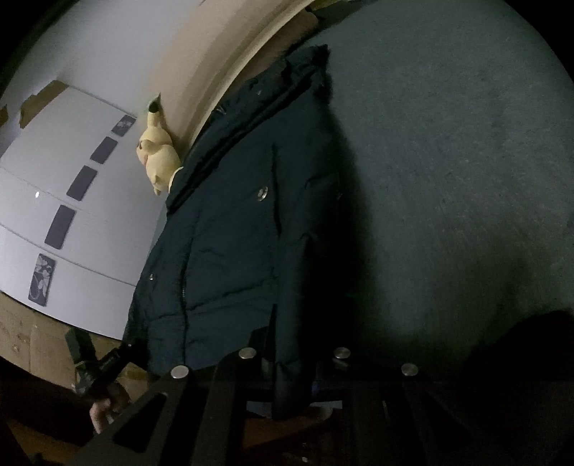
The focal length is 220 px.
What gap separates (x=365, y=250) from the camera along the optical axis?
0.407ft

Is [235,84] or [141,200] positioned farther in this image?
[141,200]

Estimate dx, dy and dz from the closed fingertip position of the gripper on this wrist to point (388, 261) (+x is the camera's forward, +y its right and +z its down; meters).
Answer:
(-0.018, 0.054, -0.031)

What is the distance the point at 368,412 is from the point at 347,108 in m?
0.24

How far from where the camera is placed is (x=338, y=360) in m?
0.07

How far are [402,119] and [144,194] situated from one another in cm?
195.4

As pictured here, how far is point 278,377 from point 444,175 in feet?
0.44

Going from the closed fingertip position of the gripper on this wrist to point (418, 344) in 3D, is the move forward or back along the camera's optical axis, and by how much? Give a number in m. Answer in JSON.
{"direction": "back", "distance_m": 0.045}

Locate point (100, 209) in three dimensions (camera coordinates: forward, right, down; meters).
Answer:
(1.208, -1.412, -0.325)

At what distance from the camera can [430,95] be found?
11.5 cm

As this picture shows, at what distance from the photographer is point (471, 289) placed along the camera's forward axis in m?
0.07

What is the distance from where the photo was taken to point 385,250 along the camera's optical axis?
115mm

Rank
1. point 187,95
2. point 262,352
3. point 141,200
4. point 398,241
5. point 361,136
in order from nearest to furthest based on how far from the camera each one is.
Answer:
1. point 262,352
2. point 398,241
3. point 361,136
4. point 187,95
5. point 141,200

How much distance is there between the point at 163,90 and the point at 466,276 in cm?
112.4

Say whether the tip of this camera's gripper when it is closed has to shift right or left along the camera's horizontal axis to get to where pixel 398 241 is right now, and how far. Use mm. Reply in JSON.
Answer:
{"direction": "right", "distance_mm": 60}

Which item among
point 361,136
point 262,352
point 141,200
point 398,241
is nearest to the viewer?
point 262,352

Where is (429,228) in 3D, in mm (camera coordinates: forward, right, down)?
(98, 75, -12)

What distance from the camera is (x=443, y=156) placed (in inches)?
3.97

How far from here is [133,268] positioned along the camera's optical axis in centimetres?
131.9

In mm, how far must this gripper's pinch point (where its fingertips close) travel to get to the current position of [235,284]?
60

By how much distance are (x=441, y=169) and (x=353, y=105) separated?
0.13m

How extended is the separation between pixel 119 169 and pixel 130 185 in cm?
19.9

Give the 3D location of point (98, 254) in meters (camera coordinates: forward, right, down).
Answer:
(1.127, -1.316, 0.019)

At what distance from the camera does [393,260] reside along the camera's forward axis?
0.11 m

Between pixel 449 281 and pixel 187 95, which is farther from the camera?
pixel 187 95

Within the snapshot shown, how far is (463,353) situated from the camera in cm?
6.6
